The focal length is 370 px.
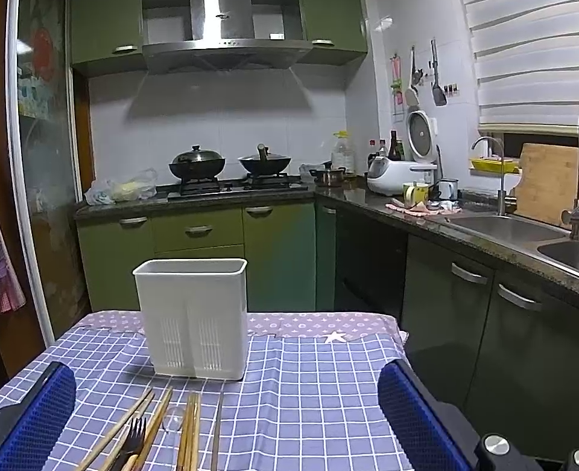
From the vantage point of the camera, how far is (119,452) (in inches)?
12.66

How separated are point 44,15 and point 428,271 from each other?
200.1 centimetres

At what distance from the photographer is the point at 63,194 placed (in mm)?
1597

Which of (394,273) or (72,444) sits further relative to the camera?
(394,273)

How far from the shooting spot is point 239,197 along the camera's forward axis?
74.58 inches

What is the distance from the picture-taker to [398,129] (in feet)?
6.722

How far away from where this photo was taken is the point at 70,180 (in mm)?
1743

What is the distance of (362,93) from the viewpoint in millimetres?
2267

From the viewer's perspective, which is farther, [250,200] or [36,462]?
[250,200]

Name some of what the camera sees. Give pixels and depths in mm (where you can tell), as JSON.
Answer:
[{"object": "clear plastic spoon", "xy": [172, 423]}, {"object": "blue checked tablecloth", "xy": [316, 469], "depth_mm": 320}, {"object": "steel hood", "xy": [225, 28], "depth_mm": 1925}, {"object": "white utensil holder", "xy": [192, 319], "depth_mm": 455}]

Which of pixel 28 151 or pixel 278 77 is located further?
pixel 278 77

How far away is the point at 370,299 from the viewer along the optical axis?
1.472 m

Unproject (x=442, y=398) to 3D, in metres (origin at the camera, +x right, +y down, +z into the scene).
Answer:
(0.482, 0.469, 0.978)

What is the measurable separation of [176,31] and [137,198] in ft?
3.836

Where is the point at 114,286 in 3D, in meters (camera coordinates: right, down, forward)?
(-0.928, 0.267, 1.813)

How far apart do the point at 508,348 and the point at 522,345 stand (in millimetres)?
49

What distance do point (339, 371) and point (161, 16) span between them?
2.438 m

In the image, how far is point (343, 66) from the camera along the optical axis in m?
2.423
